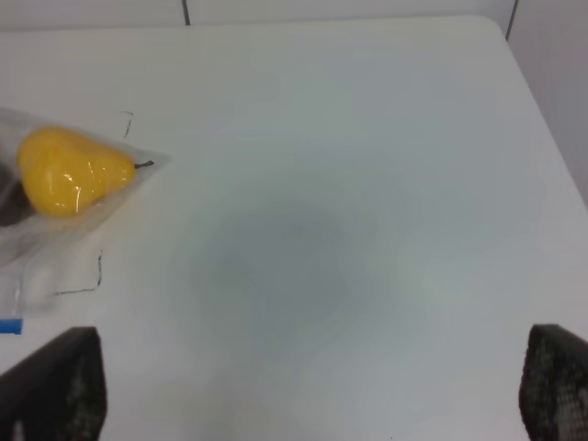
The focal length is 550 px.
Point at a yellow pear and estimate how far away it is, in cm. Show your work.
Location: (72, 171)
Opposite edges: (26, 191), (103, 143)
Size in the image = sqrt((103 - 26)^2 + (191 - 143)^2) = 91 px
Real size ≈ 7.6 cm
Distance = focal length * real size / size in the image = 550 * 7.6 / 91 = 45.9 cm
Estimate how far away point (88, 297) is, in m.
0.44
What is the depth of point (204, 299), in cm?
42.9
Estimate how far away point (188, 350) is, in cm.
40.1
